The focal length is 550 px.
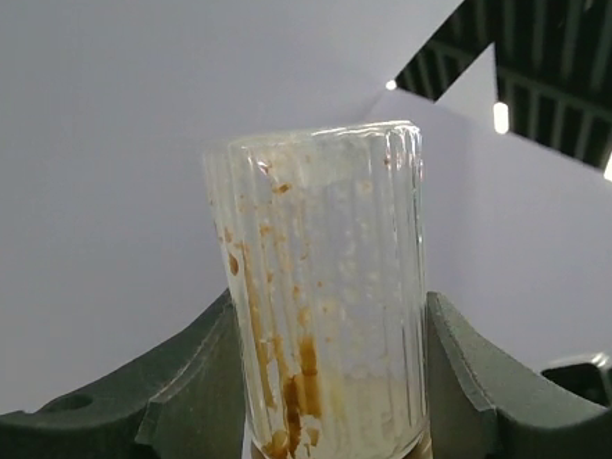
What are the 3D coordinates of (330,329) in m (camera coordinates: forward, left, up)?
(0.114, -0.005, -0.021)

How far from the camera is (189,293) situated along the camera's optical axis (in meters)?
0.916

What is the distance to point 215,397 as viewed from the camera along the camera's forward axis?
0.339 feet

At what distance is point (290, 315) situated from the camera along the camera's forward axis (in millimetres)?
113

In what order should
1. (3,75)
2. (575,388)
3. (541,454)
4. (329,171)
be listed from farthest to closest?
1. (3,75)
2. (575,388)
3. (329,171)
4. (541,454)

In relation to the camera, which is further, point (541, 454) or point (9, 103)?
point (9, 103)

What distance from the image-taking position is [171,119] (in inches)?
28.30

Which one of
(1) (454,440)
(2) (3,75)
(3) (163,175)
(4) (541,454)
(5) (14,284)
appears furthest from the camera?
(3) (163,175)

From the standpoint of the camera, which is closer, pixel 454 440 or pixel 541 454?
pixel 541 454

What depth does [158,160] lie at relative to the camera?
0.738 meters

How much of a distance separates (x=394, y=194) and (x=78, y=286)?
0.708 m

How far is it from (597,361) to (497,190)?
523 mm

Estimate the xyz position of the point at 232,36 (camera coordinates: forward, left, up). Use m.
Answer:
(0.720, 0.094, 0.250)

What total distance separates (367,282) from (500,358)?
3.2cm

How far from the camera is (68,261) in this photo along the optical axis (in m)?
0.712

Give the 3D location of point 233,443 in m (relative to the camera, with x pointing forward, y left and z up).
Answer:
(0.116, 0.015, -0.045)

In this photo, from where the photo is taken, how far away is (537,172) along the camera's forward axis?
2.683 ft

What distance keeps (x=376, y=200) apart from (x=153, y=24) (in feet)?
1.965

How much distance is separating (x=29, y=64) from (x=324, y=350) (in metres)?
0.559

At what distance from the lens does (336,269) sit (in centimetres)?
11.2

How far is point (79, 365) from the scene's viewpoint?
2.661 feet

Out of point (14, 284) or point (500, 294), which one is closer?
point (14, 284)

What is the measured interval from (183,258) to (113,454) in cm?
81.9
